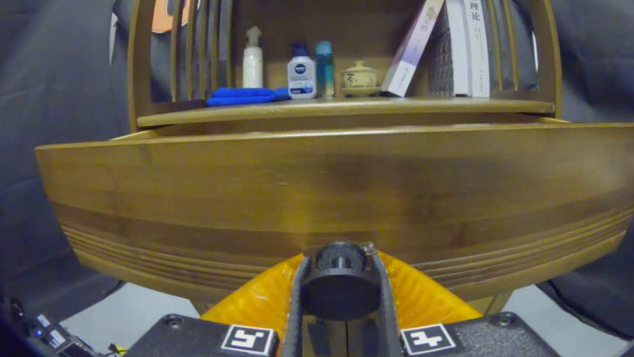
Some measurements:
What's the camera's distance to pixel (222, 169) (centimeters)? A rough figure will do. Number only.
=> 14
Pick the farther one: the cloth near (247, 95) or the drawer near (337, 193).
=> cloth
How far is pixel (295, 5) from me, looking through this camera (centimeters)? A rough figure will do. Number only.
=> 52
What's the distance from my viewpoint to the countertop near (345, 108) (centimeters)? A rough figure will do. Number only.
=> 27
What is the distance between the camera and pixel (454, 169) (centimeters)? A rough figure will do. Number only.
=> 13
How far back from pixel (567, 135) is pixel (220, 12) along the optical axis (centimeters)? A rough figure will do. Number only.
=> 35
Between pixel (175, 248) and pixel (271, 193), which is nearer the lens?
=> pixel (271, 193)
Could you tell me how far apart the countertop near (345, 108) and the drawer near (337, 193) really are (centimeters)? A rough figure will do. Number only.
=> 15
